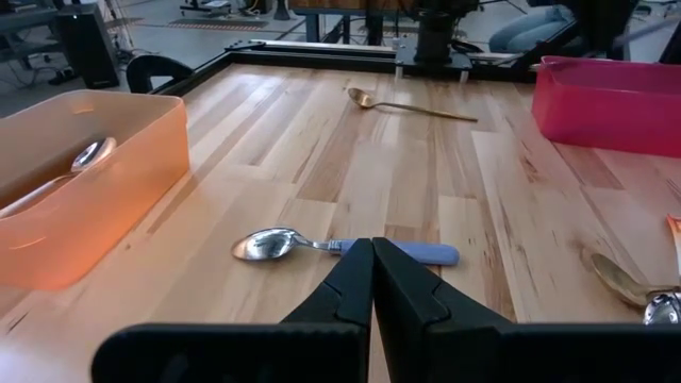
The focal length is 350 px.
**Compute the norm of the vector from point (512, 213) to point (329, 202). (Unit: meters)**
0.158 m

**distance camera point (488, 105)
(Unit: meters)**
0.486 m

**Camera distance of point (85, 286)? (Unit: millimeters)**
230 mm

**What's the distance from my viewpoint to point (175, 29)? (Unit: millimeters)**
4384 mm

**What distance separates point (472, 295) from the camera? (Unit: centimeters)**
22.7 cm

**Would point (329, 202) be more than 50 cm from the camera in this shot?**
no

